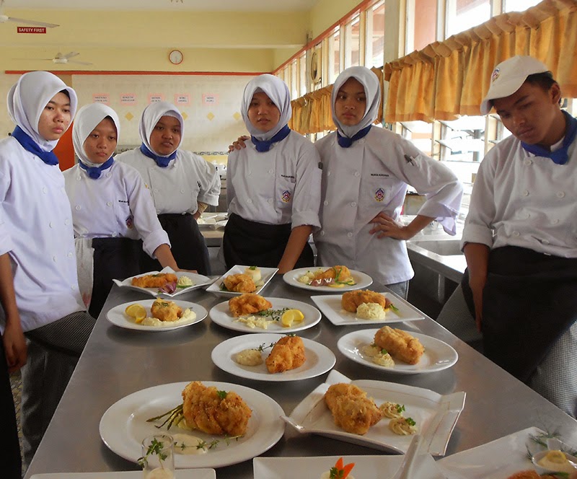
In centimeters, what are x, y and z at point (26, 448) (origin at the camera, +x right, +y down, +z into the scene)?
(-107, 85, 207)

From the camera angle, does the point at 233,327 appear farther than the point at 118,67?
No

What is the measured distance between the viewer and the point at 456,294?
2.16 m

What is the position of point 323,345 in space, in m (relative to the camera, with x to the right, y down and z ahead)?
(0.09, 0.28, 1.32)

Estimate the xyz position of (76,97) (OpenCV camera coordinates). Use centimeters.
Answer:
(-96, -64, 229)

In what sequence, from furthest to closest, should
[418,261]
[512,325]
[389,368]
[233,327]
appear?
1. [418,261]
2. [512,325]
3. [233,327]
4. [389,368]

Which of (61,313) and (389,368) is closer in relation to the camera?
(389,368)

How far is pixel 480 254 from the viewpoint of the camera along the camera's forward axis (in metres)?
2.12

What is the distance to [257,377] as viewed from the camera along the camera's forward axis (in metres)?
1.13

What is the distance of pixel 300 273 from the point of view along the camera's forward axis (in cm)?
211

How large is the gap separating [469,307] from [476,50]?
2.12 meters

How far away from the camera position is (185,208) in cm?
309

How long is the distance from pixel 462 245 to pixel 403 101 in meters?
2.60

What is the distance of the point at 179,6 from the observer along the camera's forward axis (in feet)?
24.3

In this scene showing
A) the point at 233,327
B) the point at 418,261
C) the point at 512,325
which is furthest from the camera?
the point at 418,261

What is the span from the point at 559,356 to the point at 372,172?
47.9 inches

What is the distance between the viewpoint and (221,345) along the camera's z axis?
1310 mm

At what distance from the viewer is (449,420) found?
3.05 ft

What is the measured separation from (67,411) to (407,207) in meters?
3.99

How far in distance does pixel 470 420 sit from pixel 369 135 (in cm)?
180

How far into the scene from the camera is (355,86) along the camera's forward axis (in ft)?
8.18

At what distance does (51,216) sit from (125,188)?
0.51m

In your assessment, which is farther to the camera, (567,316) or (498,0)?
(498,0)
